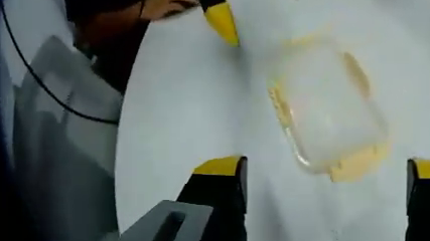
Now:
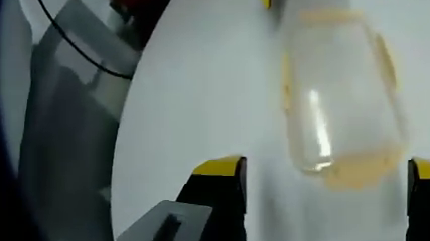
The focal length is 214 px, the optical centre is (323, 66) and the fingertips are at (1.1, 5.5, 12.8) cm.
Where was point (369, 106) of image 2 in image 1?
[350, 112]
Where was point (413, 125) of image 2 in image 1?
[391, 123]
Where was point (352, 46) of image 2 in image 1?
[326, 66]
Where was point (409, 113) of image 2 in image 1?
[386, 114]
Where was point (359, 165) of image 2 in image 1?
[353, 159]
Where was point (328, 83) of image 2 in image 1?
[311, 98]
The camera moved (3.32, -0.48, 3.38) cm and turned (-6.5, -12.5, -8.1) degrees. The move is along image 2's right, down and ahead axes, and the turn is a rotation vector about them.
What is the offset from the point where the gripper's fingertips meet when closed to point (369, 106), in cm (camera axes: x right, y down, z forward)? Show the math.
Match in image 1: (350, 112)
Lens distortion: small
Corrected for the turn = (350, 112) rotated by (6.5, 12.5, 8.1) degrees = (393, 96)
Parallax in x = 393 - 369 = 24 px
Pixels from centre = 393 - 323 = 70 px
Depth = (focal length * move right - pixels from centre * move ahead) / parallax = (214 * 3.32 - 70 * 3.38) / 24 = (710.48 - 236.6) / 24 = 473.88 / 24 = 19.7 cm
Right of the camera = (x - centre x) * depth / focal length = (369 - 323) * 19.7 / 214 = 4.2 cm
Down from the camera = (y - centre y) * depth / focal length = (106 - 66) * 19.7 / 214 = 3.7 cm
Offset = (right, down, depth) - fingertips = (4.2, 3.7, 19.7) - (1.1, 5.5, 12.8) = (3.1, -1.8, 6.9) cm
Between the fingers? no
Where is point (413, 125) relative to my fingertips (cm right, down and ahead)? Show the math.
Match in image 1: (391, 123)
Lens distortion: too large to triangulate
Estimated depth ~ 18.5 cm
Right of the camera ~ 8.5 cm
Down from the camera ~ 5.5 cm
Offset = (right, down, depth) - fingertips = (8.5, 5.5, 18.5) - (1.1, 5.5, 12.8) = (7.4, 0.0, 5.7) cm
Between the fingers? no
